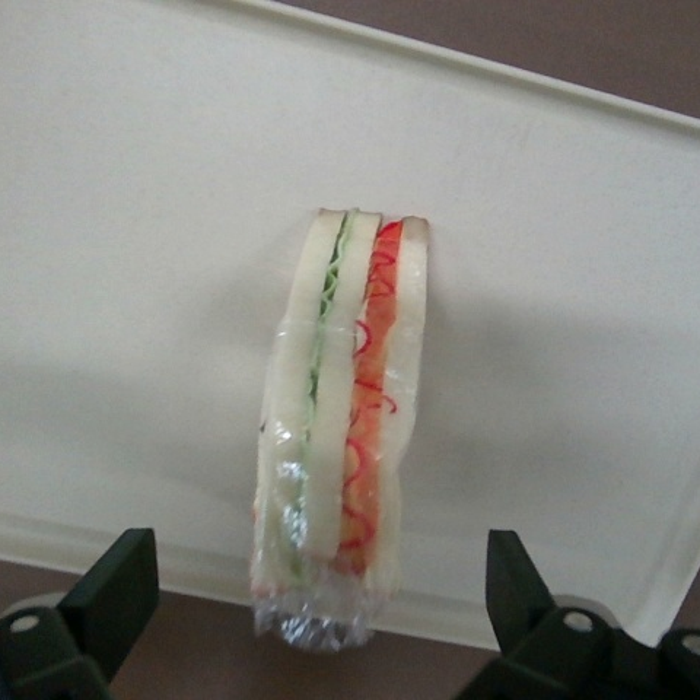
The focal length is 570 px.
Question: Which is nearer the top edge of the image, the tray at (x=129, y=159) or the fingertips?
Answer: The tray at (x=129, y=159) is closer to the top edge than the fingertips.

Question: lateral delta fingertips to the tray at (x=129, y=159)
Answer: It comes to 3.3in left.

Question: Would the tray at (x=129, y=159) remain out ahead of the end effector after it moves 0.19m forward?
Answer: No

